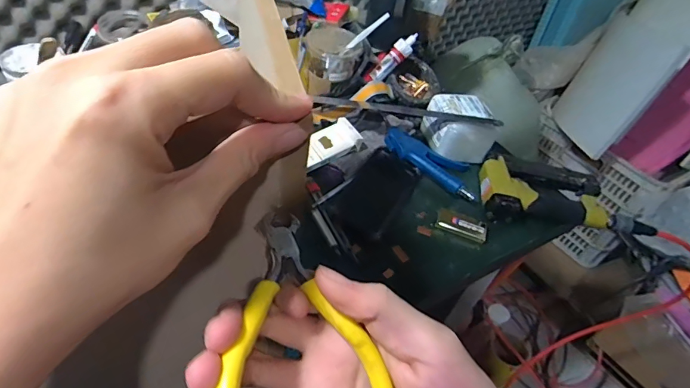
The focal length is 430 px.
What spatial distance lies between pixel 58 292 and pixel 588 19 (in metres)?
1.62

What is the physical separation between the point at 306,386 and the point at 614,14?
5.197ft

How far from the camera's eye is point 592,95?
136.9 cm

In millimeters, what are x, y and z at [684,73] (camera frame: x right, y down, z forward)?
(1116, -399, 1482)

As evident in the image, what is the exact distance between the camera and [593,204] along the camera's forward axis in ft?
2.19

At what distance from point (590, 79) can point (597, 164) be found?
0.26m

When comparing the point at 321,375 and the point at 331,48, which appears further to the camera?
the point at 331,48

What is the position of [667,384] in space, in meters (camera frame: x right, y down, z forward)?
(0.755, 0.448, 1.081)

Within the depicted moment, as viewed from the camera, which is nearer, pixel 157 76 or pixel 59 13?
pixel 157 76

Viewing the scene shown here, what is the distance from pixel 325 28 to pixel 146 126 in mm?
646

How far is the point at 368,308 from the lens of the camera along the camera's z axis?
0.613ft

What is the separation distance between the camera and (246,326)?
166 mm

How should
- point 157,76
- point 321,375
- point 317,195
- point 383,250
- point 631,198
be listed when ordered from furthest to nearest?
point 631,198 > point 317,195 > point 383,250 > point 321,375 > point 157,76

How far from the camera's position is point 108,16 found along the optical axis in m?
0.66

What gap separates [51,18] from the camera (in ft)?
2.04

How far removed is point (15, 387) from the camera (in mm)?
126

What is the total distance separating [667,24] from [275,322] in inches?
51.36

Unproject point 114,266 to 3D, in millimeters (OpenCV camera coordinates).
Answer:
(-71, 22, 128)

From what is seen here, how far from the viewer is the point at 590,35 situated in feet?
4.48

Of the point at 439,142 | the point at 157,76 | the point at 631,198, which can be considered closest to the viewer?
the point at 157,76

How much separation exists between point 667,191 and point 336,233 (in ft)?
3.68

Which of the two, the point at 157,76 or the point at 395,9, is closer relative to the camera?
the point at 157,76

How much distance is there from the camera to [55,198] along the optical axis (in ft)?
0.37
